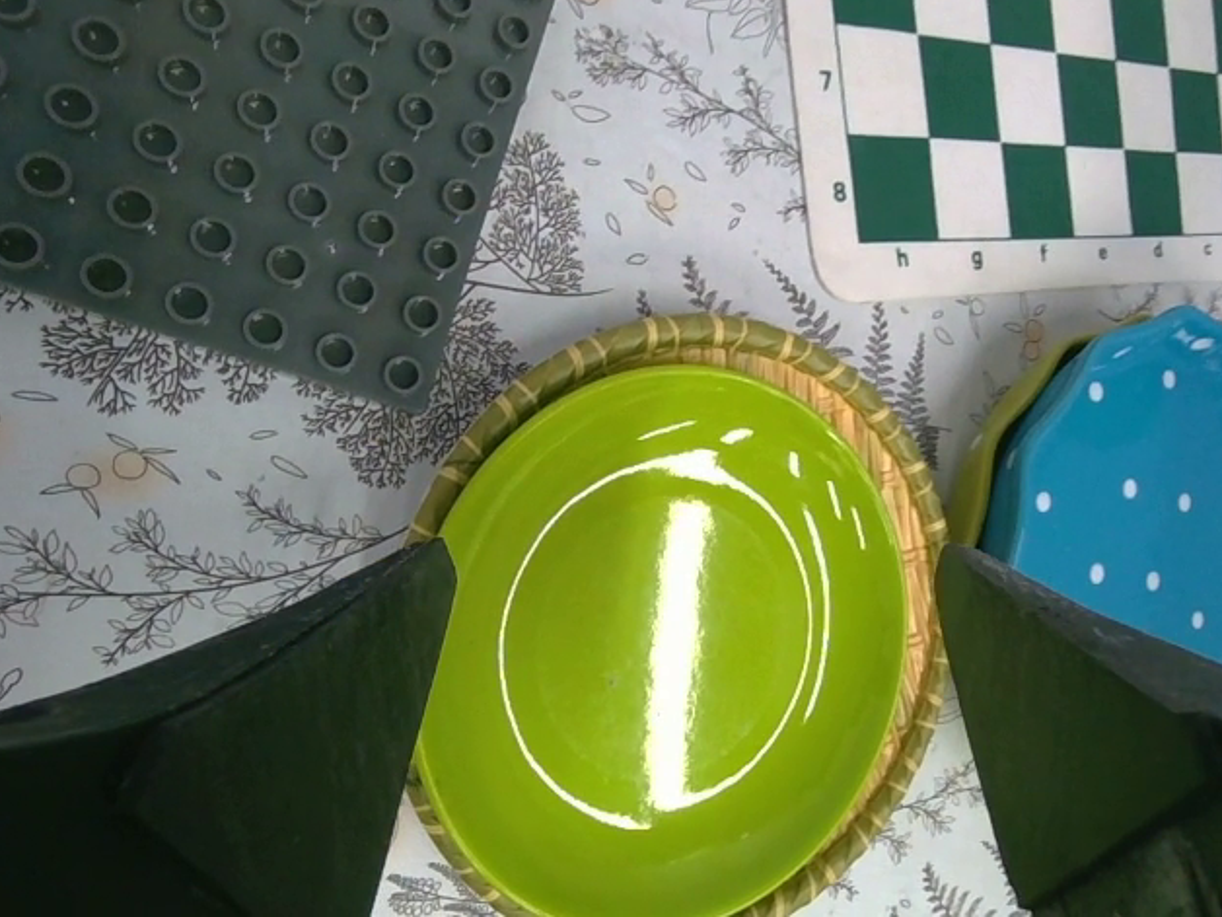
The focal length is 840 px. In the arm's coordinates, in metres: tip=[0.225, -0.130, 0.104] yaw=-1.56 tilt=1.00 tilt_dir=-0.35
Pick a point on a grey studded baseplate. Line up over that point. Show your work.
Grey studded baseplate: at (199, 156)
Going straight down, the gripper lands at: (556, 540)
Error right in the picture ≈ -0.081 m
Error up in the picture ≈ 0.088 m
Picture right, in the arm's axes = (cos(yaw), sin(yaw)) = (cos(-1.56), sin(-1.56)) = (0.011, -1.000)
Picture up, in the arm's axes = (-sin(yaw), cos(yaw)) = (1.000, 0.011)
Move = error right * picture right + error up * picture up = -0.081 * (0.011, -1.000) + 0.088 * (1.000, 0.011) = (0.087, 0.082) m
Goal = tip + move = (0.225, -0.130) + (0.087, 0.082) = (0.312, -0.048) m
Distance to move = sqrt(0.087^2 + 0.082^2) = 0.120 m
Lined up before moving (within 0.02 m)? 0.120 >= 0.02, so no
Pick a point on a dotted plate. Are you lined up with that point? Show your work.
Dotted plate: at (1160, 516)
Going straight down, the gripper lands at: (556, 540)
Error right in the picture ≈ 0.238 m
Error up in the picture ≈ 0.002 m
Picture right, in the arm's axes = (cos(yaw), sin(yaw)) = (cos(-1.56), sin(-1.56)) = (0.011, -1.000)
Picture up, in the arm's axes = (-sin(yaw), cos(yaw)) = (1.000, 0.011)
Move = error right * picture right + error up * picture up = 0.238 * (0.011, -1.000) + 0.002 * (1.000, 0.011) = (0.005, -0.238) m
Goal = tip + move = (0.225, -0.130) + (0.005, -0.238) = (0.230, -0.368) m
Distance to move = sqrt(0.005^2 + (-0.238)^2) = 0.238 m
Lined up (within 0.02 m)? 0.238 >= 0.02, so no
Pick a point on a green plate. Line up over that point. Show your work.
Green plate: at (668, 688)
Going straight down, the gripper lands at: (556, 540)
Error right in the picture ≈ 0.037 m
Error up in the picture ≈ -0.043 m
Picture right, in the arm's axes = (cos(yaw), sin(yaw)) = (cos(-1.56), sin(-1.56)) = (0.011, -1.000)
Picture up, in the arm's axes = (-sin(yaw), cos(yaw)) = (1.000, 0.011)
Move = error right * picture right + error up * picture up = 0.037 * (0.011, -1.000) + (-0.043) * (1.000, 0.011) = (-0.043, -0.037) m
Goal = tip + move = (0.225, -0.130) + (-0.043, -0.037) = (0.182, -0.167) m
Distance to move = sqrt((-0.043)^2 + (-0.037)^2) = 0.057 m
Lined up before moving (within 0.02 m)? 0.057 >= 0.02, so no
